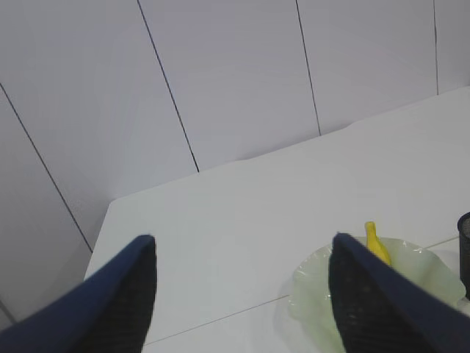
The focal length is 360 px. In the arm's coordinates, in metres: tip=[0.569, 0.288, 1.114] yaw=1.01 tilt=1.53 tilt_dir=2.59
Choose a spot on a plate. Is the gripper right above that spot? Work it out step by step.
Plate: at (313, 293)
Where the gripper would land: below the picture
Offset right in the picture: about 0.042 m
Offset up in the picture: about 0.306 m
Picture right, in the arm's axes = (cos(yaw), sin(yaw)) = (cos(1.01), sin(1.01)) = (0.532, 0.847)
Picture up, in the arm's axes = (-sin(yaw), cos(yaw)) = (-0.847, 0.532)
Move = offset right * picture right + offset up * picture up = 0.042 * (0.532, 0.847) + 0.306 * (-0.847, 0.532) = (-0.237, 0.198) m
Goal = tip + move = (0.569, 0.288) + (-0.237, 0.198) = (0.332, 0.486) m
Length of the move = sqrt((-0.237)^2 + 0.198^2) = 0.309 m
Lined up (within 0.02 m)? 0.309 >= 0.02, so no
